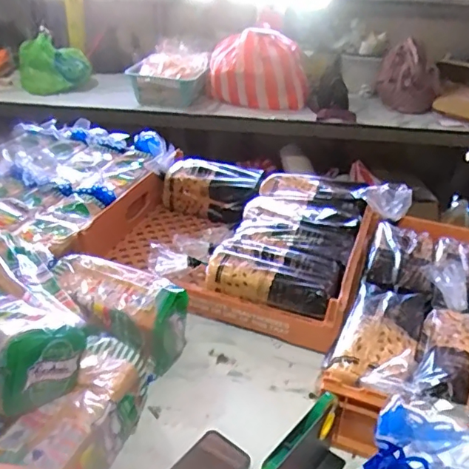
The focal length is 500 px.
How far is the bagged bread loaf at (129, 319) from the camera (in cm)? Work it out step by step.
Edges: (62, 257), (181, 353)
Actual size: about 27.6 cm
Size in the image = sqrt((181 - 62)^2 + (353 - 257)^2) = 153 px
Distance = focal length * actual size / size in the image = 500 * 27.6 / 153 = 90.2 cm
